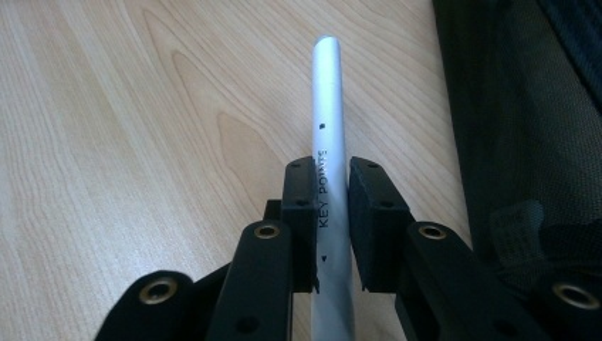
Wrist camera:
What depth would a depth sensor at the camera report for point x=345, y=40? 0.195m.
Measure point x=432, y=19 to point x=254, y=198, straight line. 0.170m.
Which of point x=271, y=50 or point x=254, y=198 is the shorter distance from the camera? Point x=254, y=198.
Of point x=374, y=104 and point x=432, y=19, which lies nearer to the camera? Point x=374, y=104.
